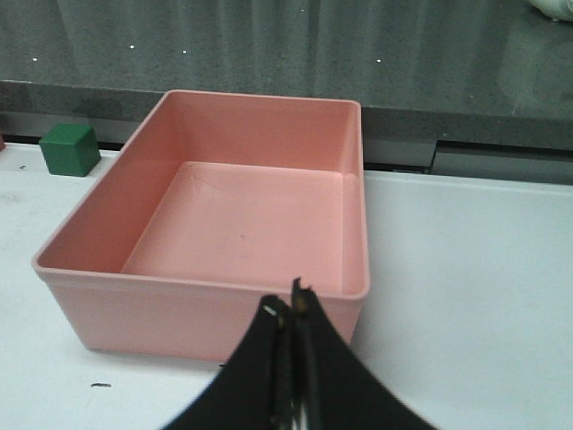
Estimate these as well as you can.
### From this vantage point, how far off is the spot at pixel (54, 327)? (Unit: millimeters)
About 408 millimeters

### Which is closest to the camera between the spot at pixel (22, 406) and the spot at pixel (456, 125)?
The spot at pixel (22, 406)

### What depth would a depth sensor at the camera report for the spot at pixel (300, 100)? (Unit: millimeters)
About 547 millimeters

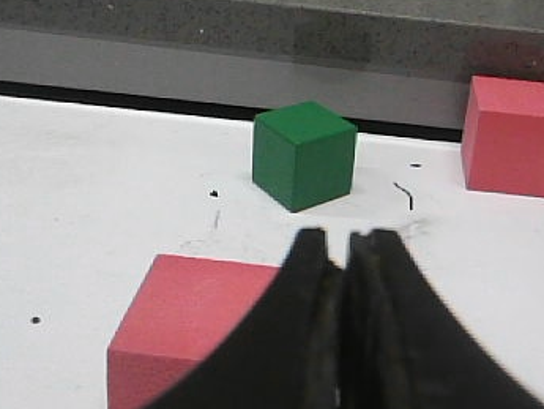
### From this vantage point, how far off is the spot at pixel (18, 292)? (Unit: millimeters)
About 417 millimeters

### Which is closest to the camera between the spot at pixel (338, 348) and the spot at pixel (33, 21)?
The spot at pixel (338, 348)

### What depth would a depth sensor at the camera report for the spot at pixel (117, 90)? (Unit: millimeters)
About 610 millimeters

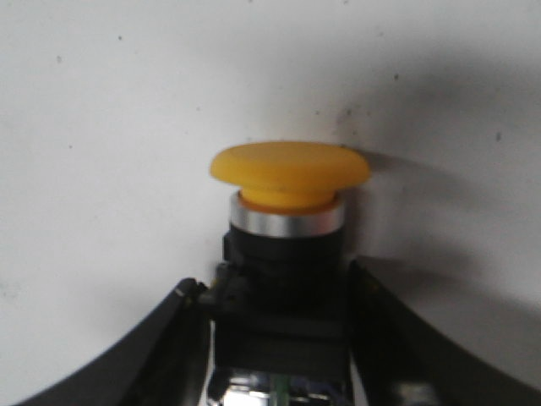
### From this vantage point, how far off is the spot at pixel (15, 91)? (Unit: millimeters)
About 134 millimeters

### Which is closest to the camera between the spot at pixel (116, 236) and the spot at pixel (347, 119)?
The spot at pixel (347, 119)

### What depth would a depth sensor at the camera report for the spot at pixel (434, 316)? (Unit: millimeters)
About 117 millimeters

